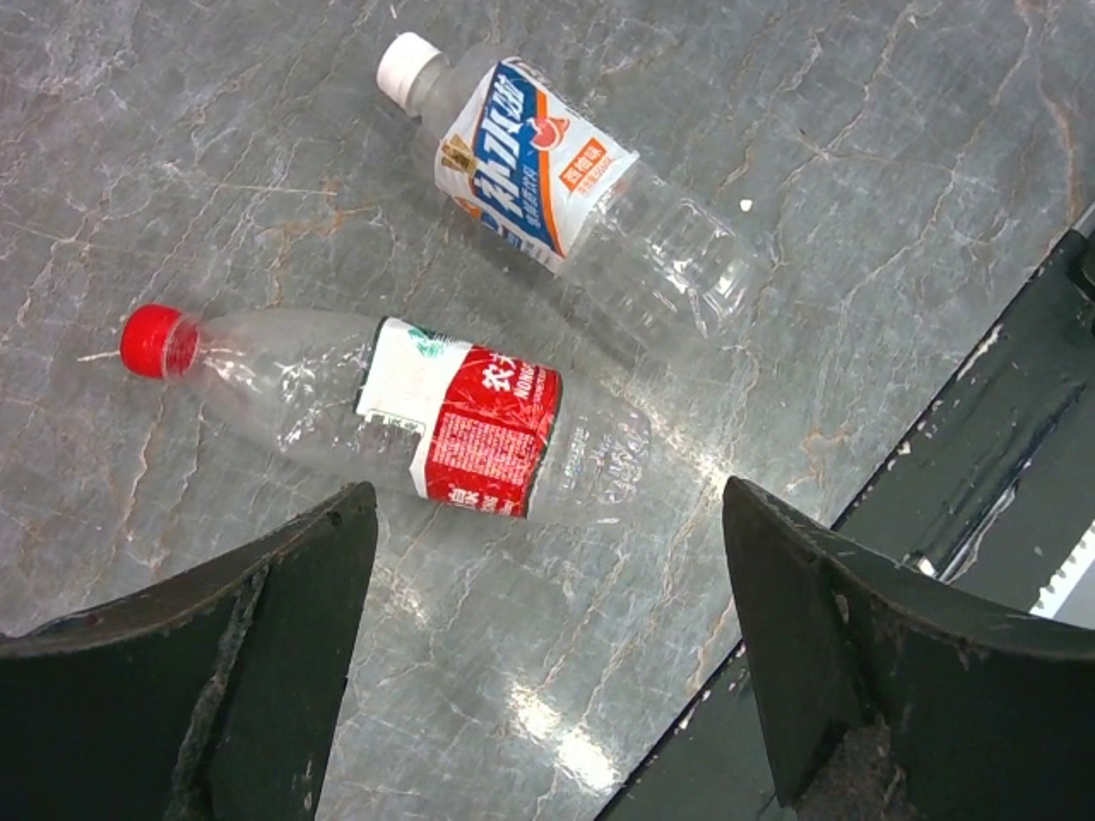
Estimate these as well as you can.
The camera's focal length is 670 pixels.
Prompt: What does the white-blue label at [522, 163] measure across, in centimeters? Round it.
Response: Approximately 7 centimeters.

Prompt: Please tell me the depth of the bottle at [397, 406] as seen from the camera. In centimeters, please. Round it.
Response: Approximately 28 centimeters.

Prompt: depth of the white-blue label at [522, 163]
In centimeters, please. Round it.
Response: Approximately 28 centimeters.

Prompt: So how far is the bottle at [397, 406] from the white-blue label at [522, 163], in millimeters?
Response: Approximately 114 millimeters.

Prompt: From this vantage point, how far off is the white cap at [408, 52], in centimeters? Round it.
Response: Approximately 30 centimeters.

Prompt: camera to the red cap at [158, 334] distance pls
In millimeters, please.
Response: Approximately 277 millimeters.

